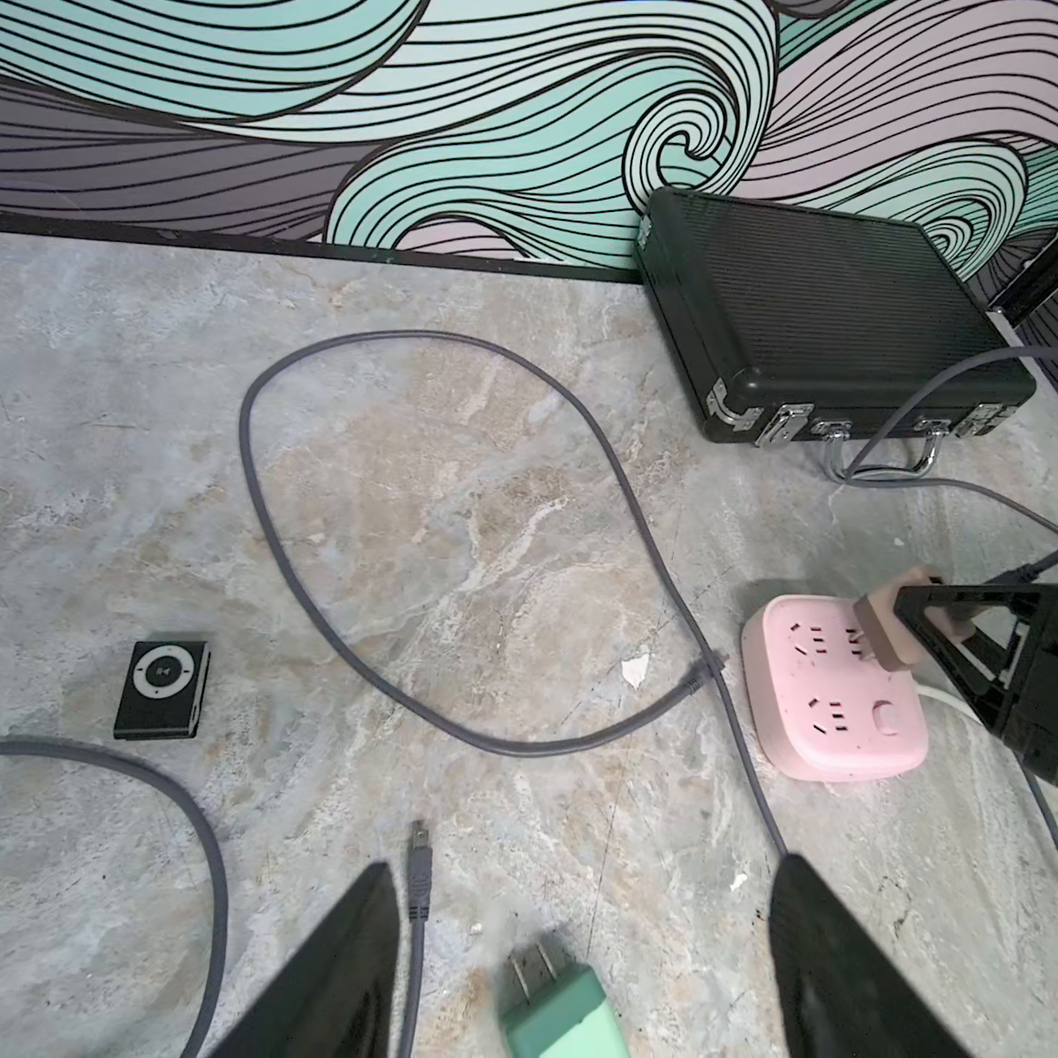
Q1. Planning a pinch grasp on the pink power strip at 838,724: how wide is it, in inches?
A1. 3.7 inches

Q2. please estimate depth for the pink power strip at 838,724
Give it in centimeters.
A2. 32.6 centimeters

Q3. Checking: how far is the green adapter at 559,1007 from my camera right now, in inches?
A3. 9.3 inches

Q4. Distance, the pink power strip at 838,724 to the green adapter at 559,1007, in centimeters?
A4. 19.2 centimeters

